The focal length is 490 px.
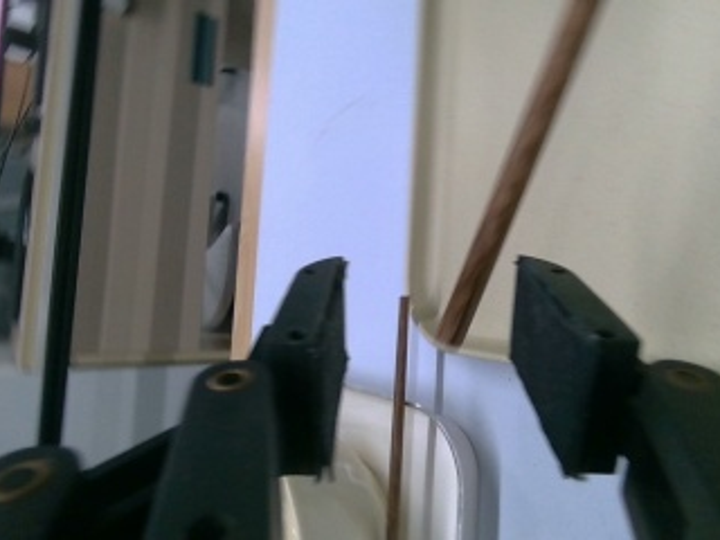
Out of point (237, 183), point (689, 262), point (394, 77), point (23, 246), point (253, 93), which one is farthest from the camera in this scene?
point (237, 183)

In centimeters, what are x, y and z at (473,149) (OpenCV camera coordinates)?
(5.3, -5.6, 22.4)

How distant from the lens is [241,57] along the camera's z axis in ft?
6.780

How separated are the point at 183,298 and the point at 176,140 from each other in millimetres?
444

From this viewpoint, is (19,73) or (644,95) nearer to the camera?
(644,95)

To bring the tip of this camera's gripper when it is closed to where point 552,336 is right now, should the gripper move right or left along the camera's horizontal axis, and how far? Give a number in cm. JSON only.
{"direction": "right", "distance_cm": 1.9}

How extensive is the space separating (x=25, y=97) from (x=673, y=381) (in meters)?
1.869

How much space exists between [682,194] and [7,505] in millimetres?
177

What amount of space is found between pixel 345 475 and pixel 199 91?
1440 millimetres

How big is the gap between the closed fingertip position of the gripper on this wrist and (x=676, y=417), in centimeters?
5.9

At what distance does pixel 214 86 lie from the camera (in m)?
1.471

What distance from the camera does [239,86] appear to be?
2229 mm

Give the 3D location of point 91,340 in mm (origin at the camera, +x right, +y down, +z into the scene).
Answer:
(-675, 178, 1253)

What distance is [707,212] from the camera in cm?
14.4

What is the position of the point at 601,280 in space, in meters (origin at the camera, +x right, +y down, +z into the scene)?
(0.086, 0.004, 0.169)

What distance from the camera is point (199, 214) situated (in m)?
1.434

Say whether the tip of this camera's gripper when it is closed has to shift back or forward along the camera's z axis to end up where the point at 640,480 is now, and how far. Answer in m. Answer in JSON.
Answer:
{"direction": "back", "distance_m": 0.046}

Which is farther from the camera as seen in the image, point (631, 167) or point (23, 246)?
point (23, 246)

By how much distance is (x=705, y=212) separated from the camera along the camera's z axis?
14.4cm

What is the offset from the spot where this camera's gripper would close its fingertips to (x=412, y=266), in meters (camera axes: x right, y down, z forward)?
(0.011, -0.009, 0.126)

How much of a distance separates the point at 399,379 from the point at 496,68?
0.484 ft

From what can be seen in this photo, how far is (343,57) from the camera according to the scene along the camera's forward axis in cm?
33.2

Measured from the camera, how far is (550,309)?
85 millimetres

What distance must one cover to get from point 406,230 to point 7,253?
1726 millimetres

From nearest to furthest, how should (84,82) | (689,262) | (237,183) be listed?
(689,262) → (84,82) → (237,183)

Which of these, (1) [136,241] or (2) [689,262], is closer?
(2) [689,262]

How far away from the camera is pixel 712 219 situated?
5.60 inches
